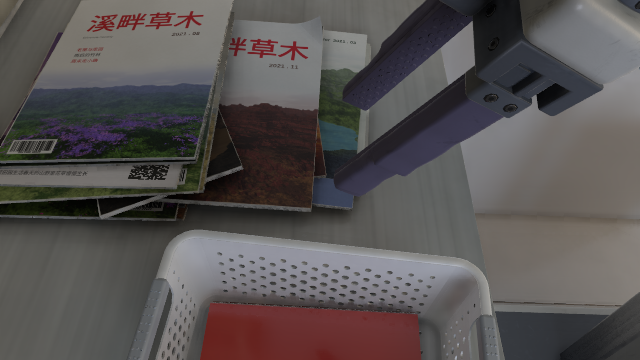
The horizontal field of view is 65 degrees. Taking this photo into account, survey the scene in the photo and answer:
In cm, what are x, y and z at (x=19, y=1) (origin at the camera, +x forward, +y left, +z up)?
(71.2, 42.3, 25.1)

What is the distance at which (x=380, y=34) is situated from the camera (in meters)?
0.709

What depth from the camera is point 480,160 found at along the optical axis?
1260mm

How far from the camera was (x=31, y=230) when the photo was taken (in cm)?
49.5

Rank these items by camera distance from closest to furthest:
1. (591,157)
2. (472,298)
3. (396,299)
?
(472,298), (396,299), (591,157)

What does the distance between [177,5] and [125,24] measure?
0.225ft

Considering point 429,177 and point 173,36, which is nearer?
point 429,177

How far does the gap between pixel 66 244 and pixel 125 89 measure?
0.176 meters

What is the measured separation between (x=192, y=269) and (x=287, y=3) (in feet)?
1.541

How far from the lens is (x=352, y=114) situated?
590 millimetres

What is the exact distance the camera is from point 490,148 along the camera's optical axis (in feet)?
4.014

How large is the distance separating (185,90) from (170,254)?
0.223 meters

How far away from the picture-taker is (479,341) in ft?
1.183

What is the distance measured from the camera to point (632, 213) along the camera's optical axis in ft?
4.714

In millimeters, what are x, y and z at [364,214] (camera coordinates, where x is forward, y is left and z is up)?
(524, -46, -36)

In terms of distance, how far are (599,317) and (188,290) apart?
0.936 metres

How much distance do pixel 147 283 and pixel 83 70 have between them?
27.0cm

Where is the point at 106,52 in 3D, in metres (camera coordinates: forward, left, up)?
(0.595, 0.251, 0.150)

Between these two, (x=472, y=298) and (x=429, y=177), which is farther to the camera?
(x=429, y=177)

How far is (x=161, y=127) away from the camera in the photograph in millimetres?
512

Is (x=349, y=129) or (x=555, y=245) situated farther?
(x=555, y=245)

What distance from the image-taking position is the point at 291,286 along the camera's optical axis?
0.437 m

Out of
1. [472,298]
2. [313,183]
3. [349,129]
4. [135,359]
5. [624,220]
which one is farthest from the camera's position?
[624,220]
